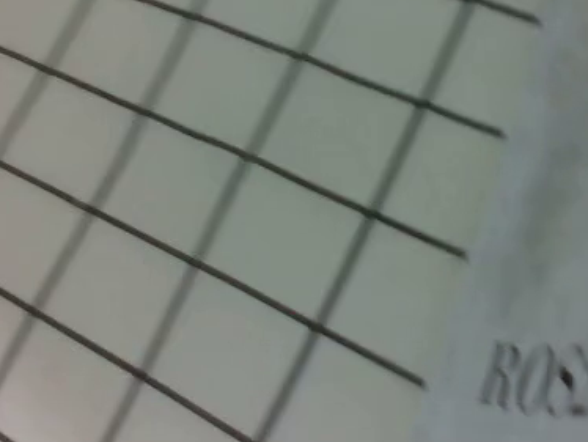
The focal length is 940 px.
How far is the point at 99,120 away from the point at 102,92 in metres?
0.011

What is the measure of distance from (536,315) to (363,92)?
0.336ft

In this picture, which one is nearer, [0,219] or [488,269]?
[488,269]

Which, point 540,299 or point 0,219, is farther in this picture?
point 0,219

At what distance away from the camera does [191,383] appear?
1.011 feet

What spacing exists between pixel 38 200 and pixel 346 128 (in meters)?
0.118

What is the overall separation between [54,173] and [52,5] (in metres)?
0.073

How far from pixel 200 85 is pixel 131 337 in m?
0.093

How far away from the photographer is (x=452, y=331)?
0.891 feet

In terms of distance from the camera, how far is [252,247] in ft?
1.039

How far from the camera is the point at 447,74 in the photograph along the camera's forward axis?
0.312m

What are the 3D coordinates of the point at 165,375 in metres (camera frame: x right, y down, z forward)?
(-0.041, 0.050, 0.312)

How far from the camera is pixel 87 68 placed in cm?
36.5

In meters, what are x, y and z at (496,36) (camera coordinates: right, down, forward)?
(0.067, -0.061, 0.310)

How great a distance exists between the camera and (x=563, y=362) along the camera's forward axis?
0.255 m

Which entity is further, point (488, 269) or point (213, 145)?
point (213, 145)

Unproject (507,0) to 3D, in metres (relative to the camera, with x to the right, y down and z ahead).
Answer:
(0.071, -0.074, 0.312)

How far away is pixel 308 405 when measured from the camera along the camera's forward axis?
29.2 cm

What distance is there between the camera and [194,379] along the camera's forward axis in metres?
0.308

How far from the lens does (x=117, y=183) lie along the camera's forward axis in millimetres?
344

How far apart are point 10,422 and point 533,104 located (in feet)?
0.660
